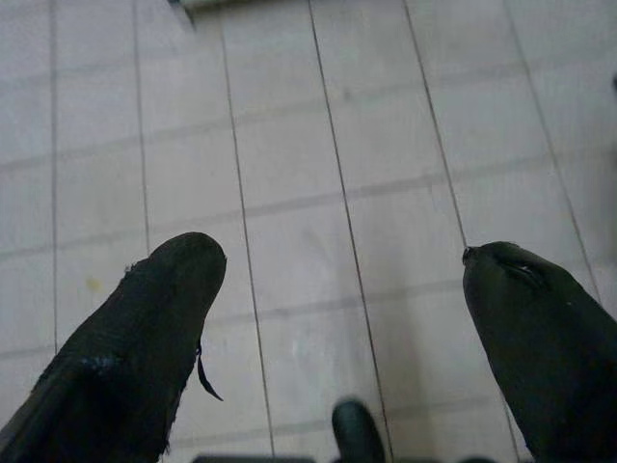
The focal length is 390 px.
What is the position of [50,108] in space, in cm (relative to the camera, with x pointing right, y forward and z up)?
(-59.3, 87.7, 28.2)

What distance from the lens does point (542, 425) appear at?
71 mm

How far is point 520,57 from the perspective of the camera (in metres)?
0.804

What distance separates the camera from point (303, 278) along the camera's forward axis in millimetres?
739

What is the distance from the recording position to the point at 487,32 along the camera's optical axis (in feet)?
2.691

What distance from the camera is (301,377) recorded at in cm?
69.8

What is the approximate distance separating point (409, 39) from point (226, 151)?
0.457 meters

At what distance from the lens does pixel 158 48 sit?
877 millimetres

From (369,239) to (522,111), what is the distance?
15.83 inches

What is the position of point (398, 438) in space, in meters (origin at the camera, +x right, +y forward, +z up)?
(0.146, 0.659, -0.348)

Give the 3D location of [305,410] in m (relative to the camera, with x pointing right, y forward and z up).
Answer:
(-0.012, 0.683, -0.311)

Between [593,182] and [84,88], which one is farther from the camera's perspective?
[84,88]

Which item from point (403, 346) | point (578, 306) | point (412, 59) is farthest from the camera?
point (412, 59)

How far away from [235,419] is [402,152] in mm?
586

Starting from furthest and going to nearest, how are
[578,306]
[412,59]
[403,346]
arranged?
[412,59] → [403,346] → [578,306]

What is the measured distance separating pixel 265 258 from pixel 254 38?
49.4 centimetres

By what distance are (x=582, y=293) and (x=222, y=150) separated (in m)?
0.793

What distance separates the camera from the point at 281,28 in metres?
0.859

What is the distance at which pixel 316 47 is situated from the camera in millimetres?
843

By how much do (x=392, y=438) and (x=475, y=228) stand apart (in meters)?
0.400

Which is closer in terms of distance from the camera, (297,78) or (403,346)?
(403,346)

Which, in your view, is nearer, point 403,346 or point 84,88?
point 403,346

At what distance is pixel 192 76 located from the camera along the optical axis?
0.854 m
